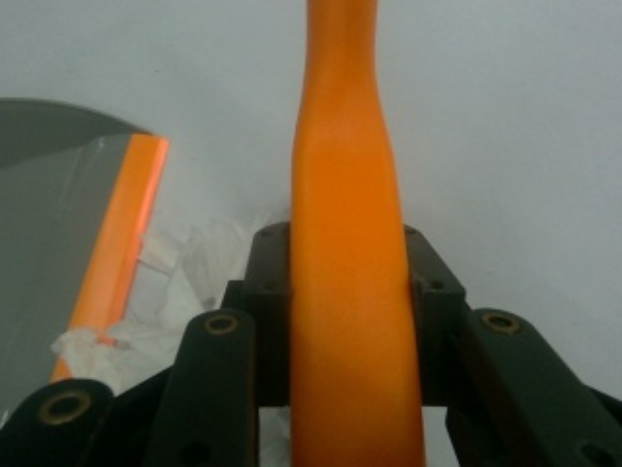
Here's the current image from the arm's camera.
How big is the orange lip near 111,255 along its longest side? In mm, please. A rough figure will do. Answer in a sentence. It measures roughly 91 millimeters.
